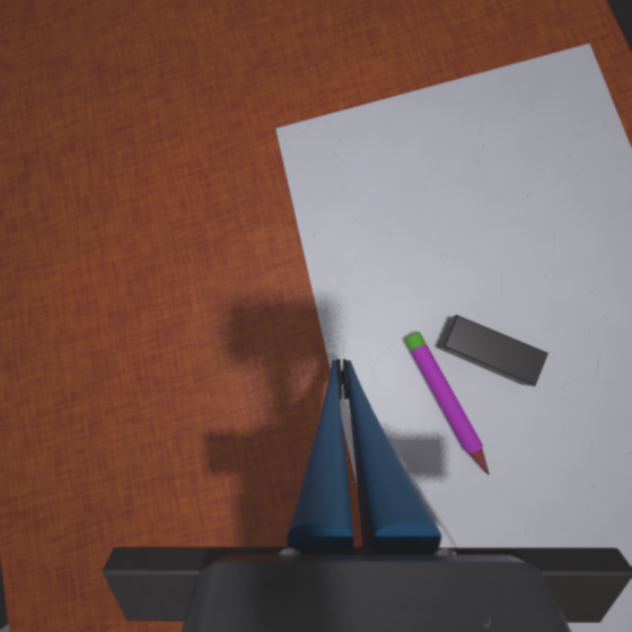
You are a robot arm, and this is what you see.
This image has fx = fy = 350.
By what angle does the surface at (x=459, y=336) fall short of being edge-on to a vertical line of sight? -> 90°.
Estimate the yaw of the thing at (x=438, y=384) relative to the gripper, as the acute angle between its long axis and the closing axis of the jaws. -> 64°.
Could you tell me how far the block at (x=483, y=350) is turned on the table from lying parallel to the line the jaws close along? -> 25°.
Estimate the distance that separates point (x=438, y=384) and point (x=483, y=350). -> 32 mm.
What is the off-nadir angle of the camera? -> 10°.
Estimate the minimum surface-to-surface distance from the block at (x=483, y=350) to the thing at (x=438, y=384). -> 5 mm.
